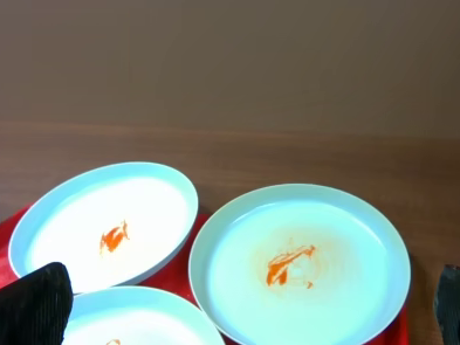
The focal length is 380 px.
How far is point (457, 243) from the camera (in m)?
0.375
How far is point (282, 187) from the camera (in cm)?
40.0
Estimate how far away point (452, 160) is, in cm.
53.0
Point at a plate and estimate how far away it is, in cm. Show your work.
Position in the image: (299, 261)
Endpoints: (190, 268), (410, 268)
Size in the image = 410 − 190 = 220 px
True size ≈ 18.1 cm
Depth = focal length × true size / size in the image = 380 × 18.1 / 220 = 31.3 cm
